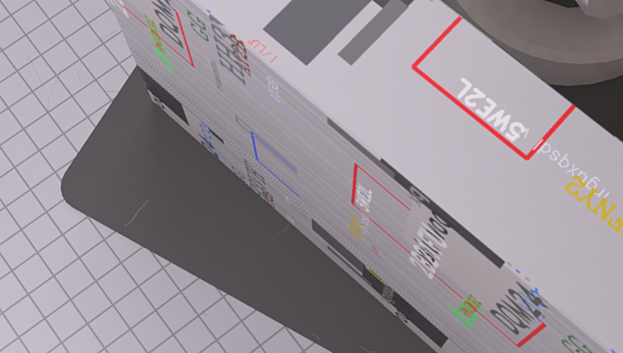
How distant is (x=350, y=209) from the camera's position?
0.383 m

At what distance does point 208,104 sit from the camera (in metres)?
0.425

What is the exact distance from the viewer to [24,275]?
0.490m

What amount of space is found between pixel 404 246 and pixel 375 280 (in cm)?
8.8

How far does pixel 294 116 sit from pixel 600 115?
0.232 m

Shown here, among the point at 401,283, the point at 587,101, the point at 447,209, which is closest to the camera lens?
the point at 447,209

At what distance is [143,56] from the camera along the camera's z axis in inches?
17.67

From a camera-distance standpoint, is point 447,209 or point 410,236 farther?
point 410,236

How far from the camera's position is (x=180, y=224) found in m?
0.496

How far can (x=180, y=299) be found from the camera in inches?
19.11

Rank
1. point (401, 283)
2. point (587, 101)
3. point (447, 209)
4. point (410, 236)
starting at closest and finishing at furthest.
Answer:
point (447, 209), point (410, 236), point (401, 283), point (587, 101)

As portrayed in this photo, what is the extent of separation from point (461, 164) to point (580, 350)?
0.069 metres

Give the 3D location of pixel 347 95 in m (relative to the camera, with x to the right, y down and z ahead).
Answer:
(0.012, -0.026, 0.313)

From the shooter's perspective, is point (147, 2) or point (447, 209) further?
point (147, 2)

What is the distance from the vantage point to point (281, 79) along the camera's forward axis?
12.53 inches

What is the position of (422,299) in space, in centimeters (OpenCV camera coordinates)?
(4.6, 5.1, 41.0)

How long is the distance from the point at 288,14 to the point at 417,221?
81 millimetres

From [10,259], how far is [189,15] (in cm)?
21.2

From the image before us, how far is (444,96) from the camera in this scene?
0.313 metres

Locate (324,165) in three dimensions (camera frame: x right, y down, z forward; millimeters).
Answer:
(5, -4, 362)

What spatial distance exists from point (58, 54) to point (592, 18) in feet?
0.916

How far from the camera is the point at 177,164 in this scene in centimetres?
50.7
